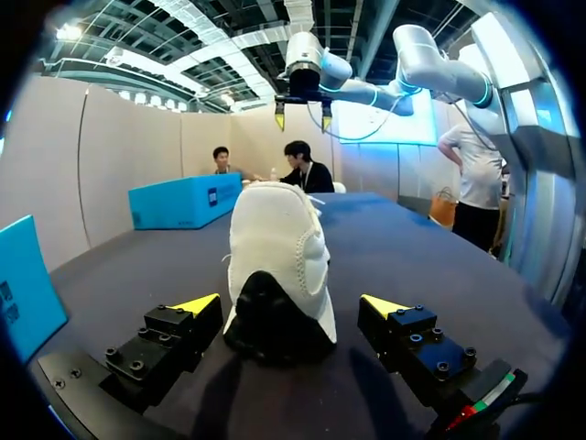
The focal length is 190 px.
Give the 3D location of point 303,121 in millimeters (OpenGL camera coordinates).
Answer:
(152, 1310, -2225)

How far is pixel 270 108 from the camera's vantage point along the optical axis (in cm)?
232.0

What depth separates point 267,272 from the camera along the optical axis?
0.323ft

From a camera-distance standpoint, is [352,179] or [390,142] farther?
[352,179]

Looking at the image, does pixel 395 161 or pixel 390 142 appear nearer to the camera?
pixel 390 142

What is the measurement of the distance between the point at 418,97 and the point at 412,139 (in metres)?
0.49

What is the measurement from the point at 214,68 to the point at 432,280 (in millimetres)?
5449

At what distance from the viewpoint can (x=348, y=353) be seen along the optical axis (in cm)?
12.1

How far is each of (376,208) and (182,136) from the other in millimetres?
2535

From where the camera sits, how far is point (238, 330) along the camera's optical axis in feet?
0.40

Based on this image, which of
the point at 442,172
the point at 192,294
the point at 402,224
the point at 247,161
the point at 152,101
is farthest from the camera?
the point at 152,101

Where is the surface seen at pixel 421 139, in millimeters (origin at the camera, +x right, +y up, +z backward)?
(1265, 821, -1442)

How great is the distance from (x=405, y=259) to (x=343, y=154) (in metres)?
2.14

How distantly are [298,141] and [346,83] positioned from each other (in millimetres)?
1094

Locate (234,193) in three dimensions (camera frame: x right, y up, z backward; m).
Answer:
(-0.223, 0.120, -0.735)

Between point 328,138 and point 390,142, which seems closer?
point 390,142

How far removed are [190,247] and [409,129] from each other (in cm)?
201.9

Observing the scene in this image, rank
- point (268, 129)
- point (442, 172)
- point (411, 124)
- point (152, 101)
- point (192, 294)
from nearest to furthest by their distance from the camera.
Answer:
point (192, 294) < point (411, 124) < point (442, 172) < point (268, 129) < point (152, 101)

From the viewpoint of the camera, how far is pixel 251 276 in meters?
0.10

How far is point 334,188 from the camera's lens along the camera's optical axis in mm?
1792

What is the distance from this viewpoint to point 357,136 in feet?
5.80

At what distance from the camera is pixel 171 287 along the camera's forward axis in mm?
213

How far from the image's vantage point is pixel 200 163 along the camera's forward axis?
2.41 m
